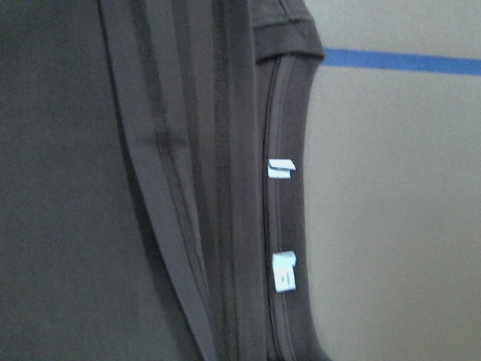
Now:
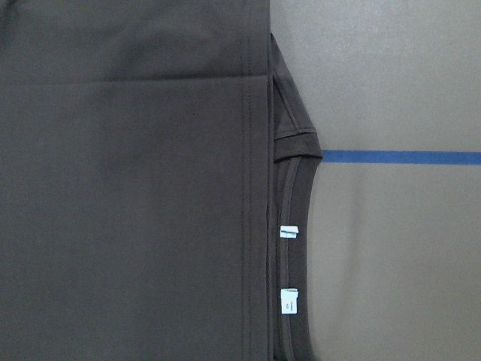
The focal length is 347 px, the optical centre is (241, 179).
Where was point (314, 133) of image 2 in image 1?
[311, 21]
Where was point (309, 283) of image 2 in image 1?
[308, 244]
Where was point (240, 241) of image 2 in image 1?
[208, 187]
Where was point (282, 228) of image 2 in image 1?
[271, 162]
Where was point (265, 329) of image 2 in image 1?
[251, 320]
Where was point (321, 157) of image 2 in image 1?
[320, 57]
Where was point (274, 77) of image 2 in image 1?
out of view
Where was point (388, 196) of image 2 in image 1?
[402, 116]
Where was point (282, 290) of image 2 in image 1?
[275, 256]
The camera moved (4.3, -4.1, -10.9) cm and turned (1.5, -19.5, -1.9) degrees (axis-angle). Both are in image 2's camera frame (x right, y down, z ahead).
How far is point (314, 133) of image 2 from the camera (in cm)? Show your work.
Match in image 1: (311, 21)
Lens distortion: small
Corrected for the turn = (311, 21) rotated by (-1.5, 19.5, 1.9) degrees = (453, 15)
Shift in x = 453 − 314 = 139 px
Pixels from centre = 453 − 241 = 212 px
Depth = (focal length × move right − pixels from centre × move ahead) / shift = (347 × 4.3 − 212 × (-10.9)) / 139 = (1492.1 − (-2310.8)) / 139 = 3802.9 / 139 = 27.4 cm
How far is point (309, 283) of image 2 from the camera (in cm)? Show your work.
Match in image 1: (308, 244)
Lens distortion: small
Corrected for the turn = (308, 244) rotated by (-1.5, 19.5, 1.9) degrees = (443, 268)
Shift in x = 443 − 309 = 134 px
Pixels from centre = 443 − 241 = 202 px
Depth = (focal length × move right − pixels from centre × move ahead) / shift = (347 × 4.3 − 202 × (-10.9)) / 134 = (1492.1 − (-2201.8)) / 134 = 3693.9 / 134 = 27.6 cm
